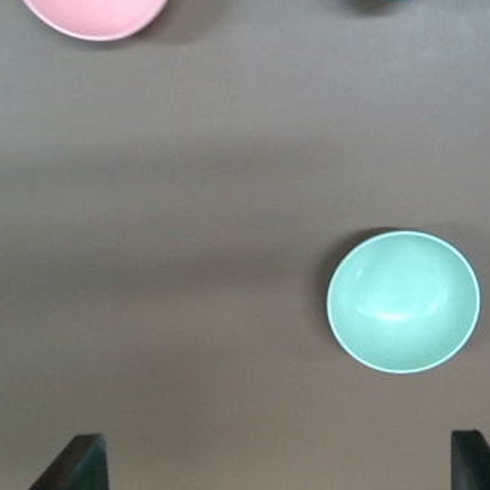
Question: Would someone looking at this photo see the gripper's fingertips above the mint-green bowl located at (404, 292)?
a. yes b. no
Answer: b

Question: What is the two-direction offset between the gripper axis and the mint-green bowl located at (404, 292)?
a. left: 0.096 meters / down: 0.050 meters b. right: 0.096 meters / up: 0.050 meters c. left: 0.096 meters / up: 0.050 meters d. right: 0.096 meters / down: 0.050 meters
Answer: d

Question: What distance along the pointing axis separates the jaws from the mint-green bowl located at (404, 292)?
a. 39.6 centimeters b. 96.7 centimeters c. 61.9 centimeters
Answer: a

